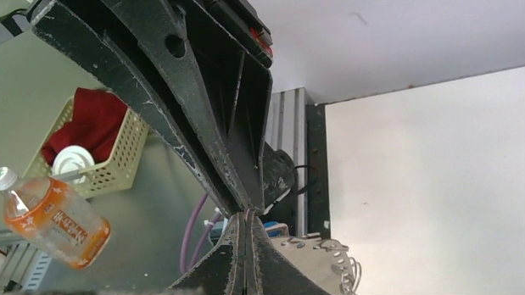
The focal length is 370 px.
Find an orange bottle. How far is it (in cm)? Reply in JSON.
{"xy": [49, 214], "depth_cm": 52.9}
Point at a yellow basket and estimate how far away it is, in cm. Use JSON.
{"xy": [109, 175], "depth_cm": 67.2}
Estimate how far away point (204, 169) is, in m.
0.164
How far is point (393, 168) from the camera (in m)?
0.541
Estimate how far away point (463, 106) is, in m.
0.570
